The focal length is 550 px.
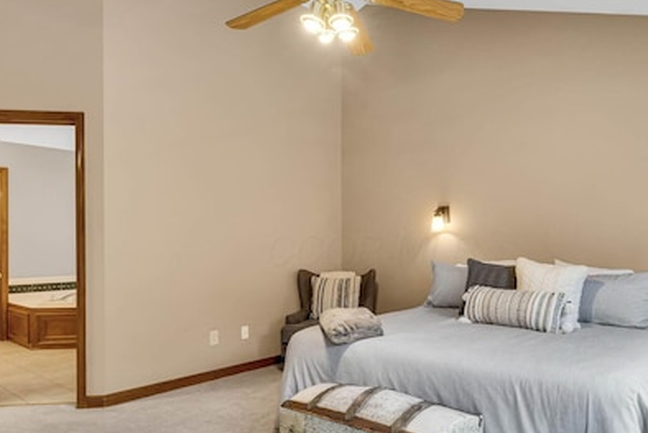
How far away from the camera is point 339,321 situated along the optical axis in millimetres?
2765

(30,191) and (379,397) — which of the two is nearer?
(379,397)

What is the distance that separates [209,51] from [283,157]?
1079 mm

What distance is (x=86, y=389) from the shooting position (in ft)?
12.7

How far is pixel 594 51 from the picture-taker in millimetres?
3932

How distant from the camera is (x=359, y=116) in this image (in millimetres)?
5414

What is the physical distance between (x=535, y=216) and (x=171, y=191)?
2.80 m

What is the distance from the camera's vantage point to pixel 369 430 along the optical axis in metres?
2.06

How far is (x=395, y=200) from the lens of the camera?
5.08 metres

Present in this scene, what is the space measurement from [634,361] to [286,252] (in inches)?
131

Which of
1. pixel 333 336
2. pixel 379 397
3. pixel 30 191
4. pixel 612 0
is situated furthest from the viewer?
pixel 30 191

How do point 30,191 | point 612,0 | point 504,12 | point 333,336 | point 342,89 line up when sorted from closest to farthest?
1. point 333,336
2. point 612,0
3. point 504,12
4. point 342,89
5. point 30,191

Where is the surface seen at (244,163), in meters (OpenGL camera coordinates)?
(-0.67, 0.44, -4.80)

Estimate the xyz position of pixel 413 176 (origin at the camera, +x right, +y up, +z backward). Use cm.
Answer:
(82, 35, -495)

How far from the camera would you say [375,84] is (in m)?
5.28

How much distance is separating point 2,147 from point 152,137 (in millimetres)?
4820

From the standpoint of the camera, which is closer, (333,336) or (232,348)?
(333,336)

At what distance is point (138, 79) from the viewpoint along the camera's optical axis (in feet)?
13.5

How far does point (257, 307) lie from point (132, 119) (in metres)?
1.85

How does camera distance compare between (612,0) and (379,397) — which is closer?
(379,397)

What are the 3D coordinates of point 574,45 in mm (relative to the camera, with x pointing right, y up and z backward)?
(1871, 1271, -4025)

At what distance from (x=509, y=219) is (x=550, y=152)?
606mm

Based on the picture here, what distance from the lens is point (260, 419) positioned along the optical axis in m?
3.53
